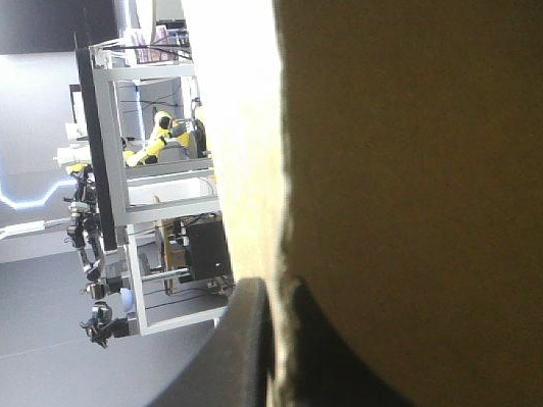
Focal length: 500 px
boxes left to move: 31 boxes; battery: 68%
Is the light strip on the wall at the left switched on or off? switched on
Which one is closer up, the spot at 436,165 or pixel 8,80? the spot at 436,165
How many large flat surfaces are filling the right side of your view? One
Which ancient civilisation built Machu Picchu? Machu Picchu was built by the Inca civilisation.
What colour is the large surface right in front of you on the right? brown
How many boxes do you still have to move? I still have 31 boxes to move.
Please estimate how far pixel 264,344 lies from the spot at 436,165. 0.2 ft
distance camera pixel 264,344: 0.3 ft
